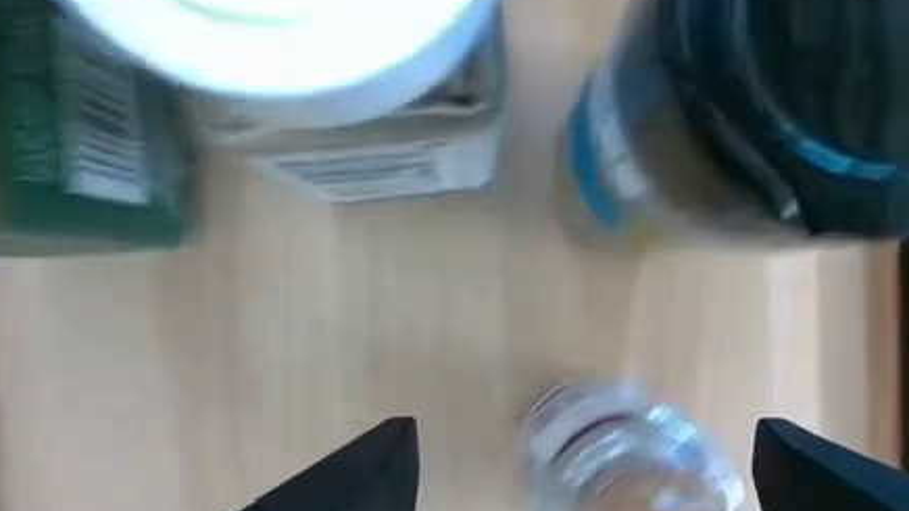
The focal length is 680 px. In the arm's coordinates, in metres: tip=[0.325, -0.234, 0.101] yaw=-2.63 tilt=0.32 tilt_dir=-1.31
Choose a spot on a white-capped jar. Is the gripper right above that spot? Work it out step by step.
White-capped jar: pixel (295, 46)
Where the gripper would land: (545, 387)
Gap right in the picture ≈ -0.035 m
Gap up in the picture ≈ 0.046 m
Picture right, in the arm's axes = (cos(yaw), sin(yaw)) = (cos(-2.63), sin(-2.63)) = (-0.872, -0.490)
Picture up, in the arm's axes = (-sin(yaw), cos(yaw)) = (0.490, -0.872)
Move = gap right × picture right + gap up × picture up = -0.035 × (-0.872, -0.490) + 0.046 × (0.490, -0.872) = (0.053, -0.023) m
Goal = tip + move = (0.325, -0.234) + (0.053, -0.023) = (0.378, -0.257) m
Distance to move = √(0.053² + (-0.023)²) = 0.058 m
Lined up (within 0.02 m)? 0.058 ≥ 0.02, so no
